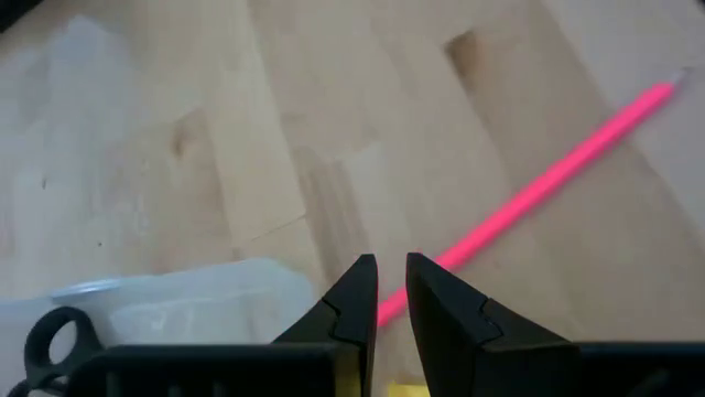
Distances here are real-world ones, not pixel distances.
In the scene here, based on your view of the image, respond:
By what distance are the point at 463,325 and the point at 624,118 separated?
0.386ft

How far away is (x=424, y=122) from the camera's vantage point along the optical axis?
0.530 feet

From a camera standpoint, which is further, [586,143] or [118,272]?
[118,272]

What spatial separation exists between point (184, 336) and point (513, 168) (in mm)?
176

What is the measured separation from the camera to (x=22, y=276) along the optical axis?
9.45 inches

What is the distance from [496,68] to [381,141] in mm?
59

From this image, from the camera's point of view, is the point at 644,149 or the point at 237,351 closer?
the point at 237,351

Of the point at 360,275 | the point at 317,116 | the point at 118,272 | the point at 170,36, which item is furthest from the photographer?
the point at 170,36

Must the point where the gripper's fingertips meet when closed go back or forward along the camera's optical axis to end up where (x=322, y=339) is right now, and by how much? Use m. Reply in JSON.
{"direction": "back", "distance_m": 0.050}

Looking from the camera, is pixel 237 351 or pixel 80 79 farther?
pixel 80 79

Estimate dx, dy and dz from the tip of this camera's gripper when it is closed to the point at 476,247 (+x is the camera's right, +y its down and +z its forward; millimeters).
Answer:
(38, -1, 31)

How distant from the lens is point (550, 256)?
0.432 feet

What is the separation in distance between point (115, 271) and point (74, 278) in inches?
1.40

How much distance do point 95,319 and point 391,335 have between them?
0.178 metres

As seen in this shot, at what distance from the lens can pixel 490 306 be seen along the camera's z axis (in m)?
0.071

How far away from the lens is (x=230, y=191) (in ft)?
0.632

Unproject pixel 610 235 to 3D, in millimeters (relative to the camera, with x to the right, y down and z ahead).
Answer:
(91, 12, 126)

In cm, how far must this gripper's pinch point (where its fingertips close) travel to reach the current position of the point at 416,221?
4.8

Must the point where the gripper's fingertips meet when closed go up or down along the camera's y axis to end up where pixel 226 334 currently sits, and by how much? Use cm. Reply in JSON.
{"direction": "down", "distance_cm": 4.5}

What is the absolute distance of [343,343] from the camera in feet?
0.189

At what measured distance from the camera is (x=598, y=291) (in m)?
0.124

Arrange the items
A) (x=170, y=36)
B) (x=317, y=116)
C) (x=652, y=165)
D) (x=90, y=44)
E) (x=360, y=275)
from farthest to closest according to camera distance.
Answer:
(x=90, y=44)
(x=170, y=36)
(x=317, y=116)
(x=652, y=165)
(x=360, y=275)

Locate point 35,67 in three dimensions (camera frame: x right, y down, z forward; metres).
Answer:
(-0.272, -0.114, 0.301)

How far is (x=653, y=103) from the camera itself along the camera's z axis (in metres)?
0.129

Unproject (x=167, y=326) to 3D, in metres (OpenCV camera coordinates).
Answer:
(-0.098, 0.065, 0.185)

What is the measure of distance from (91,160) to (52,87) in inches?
3.84

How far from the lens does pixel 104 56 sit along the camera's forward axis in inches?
10.58
